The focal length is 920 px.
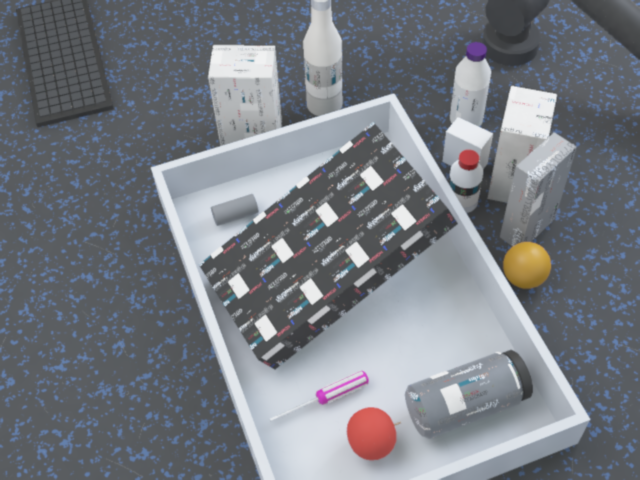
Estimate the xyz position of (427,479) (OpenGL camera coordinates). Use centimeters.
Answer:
(12.8, -28.6, -109.3)

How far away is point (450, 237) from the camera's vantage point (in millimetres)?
1379

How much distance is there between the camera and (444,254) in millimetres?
1364

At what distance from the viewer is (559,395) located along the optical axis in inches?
45.95

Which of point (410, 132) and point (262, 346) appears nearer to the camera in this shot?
point (262, 346)

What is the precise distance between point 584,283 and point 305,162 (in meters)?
0.471

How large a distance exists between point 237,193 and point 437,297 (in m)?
0.359

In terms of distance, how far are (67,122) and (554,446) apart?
938 mm

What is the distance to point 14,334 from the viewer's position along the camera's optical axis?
4.297 ft

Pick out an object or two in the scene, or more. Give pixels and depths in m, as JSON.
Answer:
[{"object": "keyboard", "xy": [62, 61], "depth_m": 1.609}, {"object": "cylinder", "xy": [234, 209], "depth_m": 1.388}]

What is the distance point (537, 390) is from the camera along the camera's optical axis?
123.3 cm

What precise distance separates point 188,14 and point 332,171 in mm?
585

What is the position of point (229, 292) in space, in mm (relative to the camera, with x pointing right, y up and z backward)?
(-125, -73, -1268)

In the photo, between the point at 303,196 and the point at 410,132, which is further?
the point at 410,132

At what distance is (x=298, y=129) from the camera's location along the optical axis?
142.1 centimetres

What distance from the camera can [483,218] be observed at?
1.404 metres

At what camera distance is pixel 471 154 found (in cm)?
134.2

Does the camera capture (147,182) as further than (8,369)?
Yes
